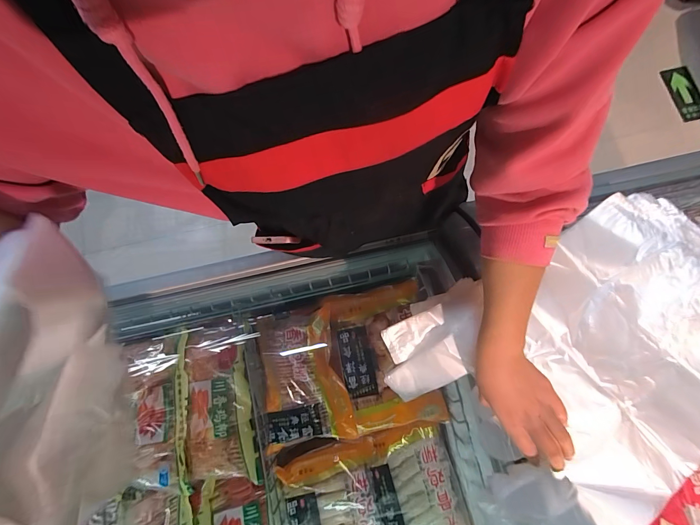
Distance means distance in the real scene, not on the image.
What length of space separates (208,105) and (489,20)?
173 millimetres

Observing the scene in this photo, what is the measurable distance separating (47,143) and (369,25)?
0.229 m

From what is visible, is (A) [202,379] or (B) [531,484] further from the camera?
(A) [202,379]

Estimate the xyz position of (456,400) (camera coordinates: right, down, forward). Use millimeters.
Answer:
(222, 289, 698)

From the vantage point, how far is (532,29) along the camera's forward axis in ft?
0.667

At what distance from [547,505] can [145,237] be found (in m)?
1.766

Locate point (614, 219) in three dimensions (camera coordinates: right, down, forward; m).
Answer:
(0.398, -0.064, 0.500)

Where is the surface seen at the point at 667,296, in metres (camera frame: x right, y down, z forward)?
(0.434, 0.047, 0.454)

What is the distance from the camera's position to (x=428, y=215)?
0.585 m

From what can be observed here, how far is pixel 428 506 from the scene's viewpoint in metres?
0.724

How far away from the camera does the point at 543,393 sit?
1.284 ft

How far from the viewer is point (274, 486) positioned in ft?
2.477

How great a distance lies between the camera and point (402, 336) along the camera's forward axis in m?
0.484

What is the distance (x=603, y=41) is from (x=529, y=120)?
0.210ft

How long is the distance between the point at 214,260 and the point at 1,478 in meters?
1.606

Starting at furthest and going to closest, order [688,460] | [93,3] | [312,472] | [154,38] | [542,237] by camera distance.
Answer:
[312,472]
[688,460]
[542,237]
[154,38]
[93,3]

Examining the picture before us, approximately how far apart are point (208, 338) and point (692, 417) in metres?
0.848

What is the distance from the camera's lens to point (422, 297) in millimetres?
765

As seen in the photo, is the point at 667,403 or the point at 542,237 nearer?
the point at 542,237

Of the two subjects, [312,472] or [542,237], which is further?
[312,472]

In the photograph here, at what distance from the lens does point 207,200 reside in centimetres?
33.2

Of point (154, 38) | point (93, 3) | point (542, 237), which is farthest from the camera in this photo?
point (542, 237)

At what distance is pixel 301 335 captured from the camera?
30.54 inches
